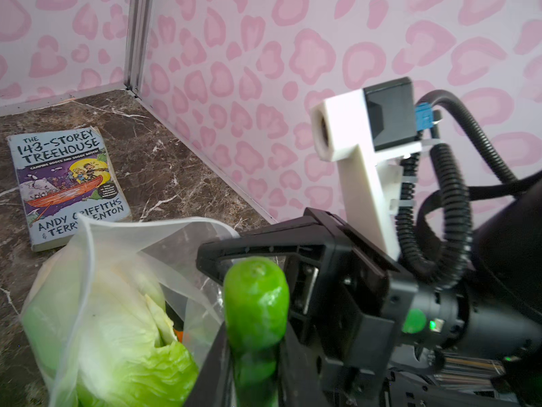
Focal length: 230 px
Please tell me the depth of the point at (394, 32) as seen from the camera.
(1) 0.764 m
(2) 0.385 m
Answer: (2)
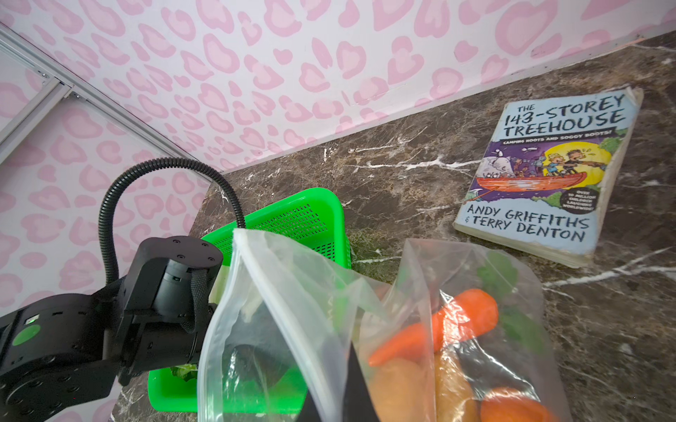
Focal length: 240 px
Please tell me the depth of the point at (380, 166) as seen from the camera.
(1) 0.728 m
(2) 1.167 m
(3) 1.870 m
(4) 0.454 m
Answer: (4)
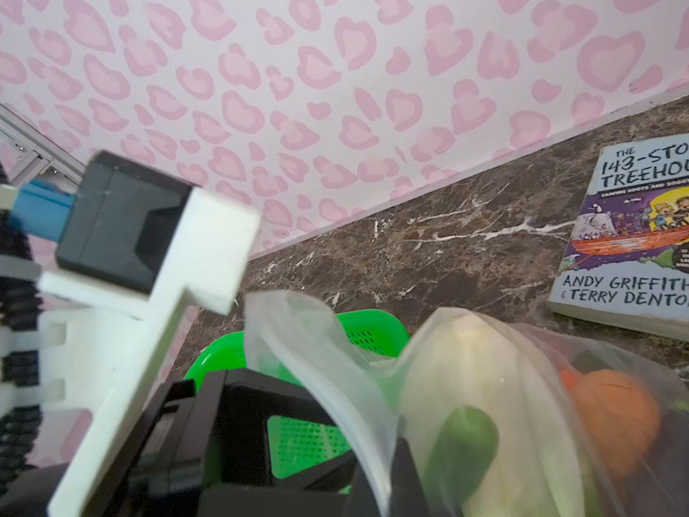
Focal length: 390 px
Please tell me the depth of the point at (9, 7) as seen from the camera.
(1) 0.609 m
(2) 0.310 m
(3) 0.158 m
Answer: (1)
